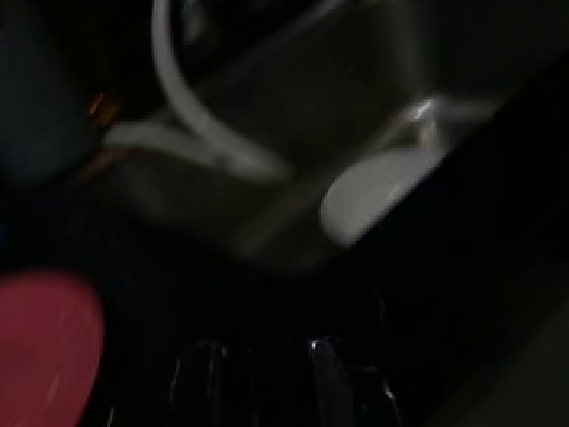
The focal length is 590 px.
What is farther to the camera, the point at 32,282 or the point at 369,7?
the point at 369,7

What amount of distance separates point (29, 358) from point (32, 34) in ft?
1.029

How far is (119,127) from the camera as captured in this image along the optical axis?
583mm

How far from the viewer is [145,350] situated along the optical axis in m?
0.262

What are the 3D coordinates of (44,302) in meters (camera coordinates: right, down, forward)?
(-0.130, 0.048, 0.309)

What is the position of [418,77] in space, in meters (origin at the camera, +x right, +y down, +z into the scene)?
(0.160, -0.164, 0.765)

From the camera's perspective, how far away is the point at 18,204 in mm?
487

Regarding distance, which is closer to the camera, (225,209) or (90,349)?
(90,349)

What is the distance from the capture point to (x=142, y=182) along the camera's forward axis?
576mm

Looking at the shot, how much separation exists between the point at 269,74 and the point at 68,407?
48.9 centimetres

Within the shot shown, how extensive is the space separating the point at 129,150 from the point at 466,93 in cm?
41.7

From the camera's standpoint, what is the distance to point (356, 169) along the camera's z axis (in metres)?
0.675

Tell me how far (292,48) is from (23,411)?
1.696 ft

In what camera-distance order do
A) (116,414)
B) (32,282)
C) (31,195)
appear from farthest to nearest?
(31,195) → (32,282) → (116,414)

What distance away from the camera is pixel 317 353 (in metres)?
0.101

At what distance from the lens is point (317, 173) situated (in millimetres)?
721

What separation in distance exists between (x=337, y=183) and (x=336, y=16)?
19.4 centimetres

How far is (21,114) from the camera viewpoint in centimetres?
49.2

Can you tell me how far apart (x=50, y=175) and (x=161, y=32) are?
158mm

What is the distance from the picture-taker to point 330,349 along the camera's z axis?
0.098 meters

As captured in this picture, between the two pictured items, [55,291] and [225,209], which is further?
[225,209]

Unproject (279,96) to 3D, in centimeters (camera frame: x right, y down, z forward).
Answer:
(-0.8, -12.8, 67.5)

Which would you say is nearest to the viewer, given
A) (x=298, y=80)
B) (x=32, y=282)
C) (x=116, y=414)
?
(x=116, y=414)
